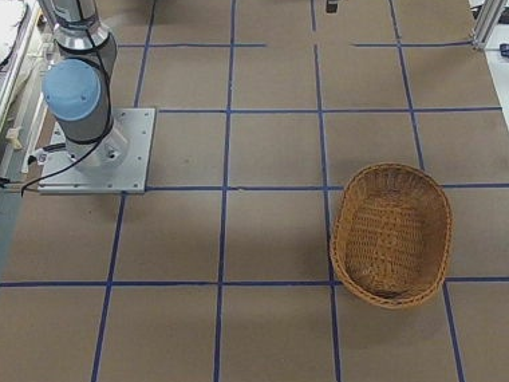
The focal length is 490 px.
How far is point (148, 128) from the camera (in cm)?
125.9
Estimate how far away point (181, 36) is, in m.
1.444
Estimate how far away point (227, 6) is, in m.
1.510
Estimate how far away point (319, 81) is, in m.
1.355
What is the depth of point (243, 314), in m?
1.031
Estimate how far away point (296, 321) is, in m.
1.027
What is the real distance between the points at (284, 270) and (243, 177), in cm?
26.0
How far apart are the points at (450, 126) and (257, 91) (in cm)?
51.2
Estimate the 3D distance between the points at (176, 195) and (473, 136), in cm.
76.2
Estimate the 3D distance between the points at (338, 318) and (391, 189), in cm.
33.4
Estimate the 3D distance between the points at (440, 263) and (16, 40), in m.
2.288
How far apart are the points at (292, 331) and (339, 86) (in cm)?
69.1
